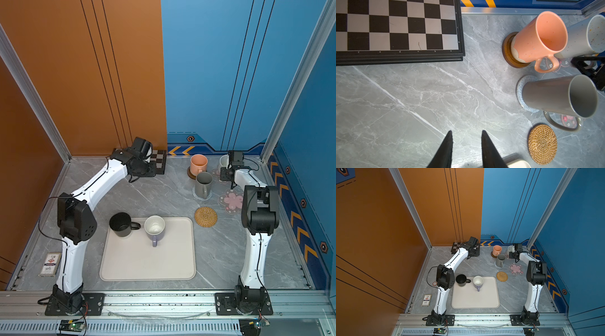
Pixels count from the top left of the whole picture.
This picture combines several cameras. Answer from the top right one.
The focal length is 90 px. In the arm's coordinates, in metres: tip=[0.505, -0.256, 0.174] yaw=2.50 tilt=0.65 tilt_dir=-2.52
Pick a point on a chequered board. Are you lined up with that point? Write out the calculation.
Chequered board: pixel (398, 26)
Going straight down, the gripper lands at: (452, 112)
Offset right in the picture ≈ -0.123 m
Offset up in the picture ≈ 0.179 m
Picture right, in the arm's axes = (cos(yaw), sin(yaw)) = (cos(2.50), sin(2.50)) = (-0.801, 0.598)
Picture up, in the arm's axes = (-sin(yaw), cos(yaw)) = (-0.598, -0.801)
Move = offset right * picture right + offset up * picture up = -0.123 * (-0.801, 0.598) + 0.179 * (-0.598, -0.801) = (-0.009, -0.217) m
Target = tip + move = (0.505, -0.256) + (-0.009, -0.217) = (0.496, -0.473) m
Length of the move = sqrt((-0.009)^2 + (-0.217)^2) = 0.217 m
Lined up (within 0.02 m)? 0.217 >= 0.02, so no
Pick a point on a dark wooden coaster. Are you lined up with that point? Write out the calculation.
Dark wooden coaster: pixel (507, 55)
Going straight down, the gripper lands at: (452, 112)
Offset right in the picture ≈ 0.161 m
Offset up in the picture ≈ 0.152 m
Picture right, in the arm's axes = (cos(yaw), sin(yaw)) = (cos(2.50), sin(2.50)) = (-0.801, 0.598)
Picture up, in the arm's axes = (-sin(yaw), cos(yaw)) = (-0.598, -0.801)
Move = offset right * picture right + offset up * picture up = 0.161 * (-0.801, 0.598) + 0.152 * (-0.598, -0.801) = (-0.220, -0.025) m
Target = tip + move = (0.505, -0.256) + (-0.220, -0.025) = (0.285, -0.281) m
Length of the move = sqrt((-0.220)^2 + (-0.025)^2) = 0.221 m
Lined up (within 0.02 m)? 0.221 >= 0.02, so no
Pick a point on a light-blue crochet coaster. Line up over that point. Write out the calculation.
Light-blue crochet coaster: pixel (519, 90)
Going straight down, the gripper lands at: (452, 112)
Offset right in the picture ≈ 0.200 m
Offset up in the picture ≈ 0.055 m
Picture right, in the arm's axes = (cos(yaw), sin(yaw)) = (cos(2.50), sin(2.50)) = (-0.801, 0.598)
Picture up, in the arm's axes = (-sin(yaw), cos(yaw)) = (-0.598, -0.801)
Move = offset right * picture right + offset up * picture up = 0.200 * (-0.801, 0.598) + 0.055 * (-0.598, -0.801) = (-0.193, 0.076) m
Target = tip + move = (0.505, -0.256) + (-0.193, 0.076) = (0.312, -0.180) m
Length of the move = sqrt((-0.193)^2 + 0.076^2) = 0.207 m
Lined up before moving (within 0.02 m)? 0.207 >= 0.02, so no
